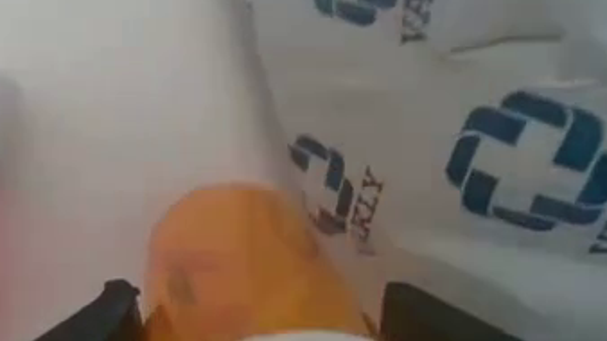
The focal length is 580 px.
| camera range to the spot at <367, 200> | 12 cm |
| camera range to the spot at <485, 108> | 10 cm |
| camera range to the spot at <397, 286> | 11 cm |
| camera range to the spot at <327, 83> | 12 cm |
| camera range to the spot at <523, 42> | 9 cm |
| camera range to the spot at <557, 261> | 10 cm |
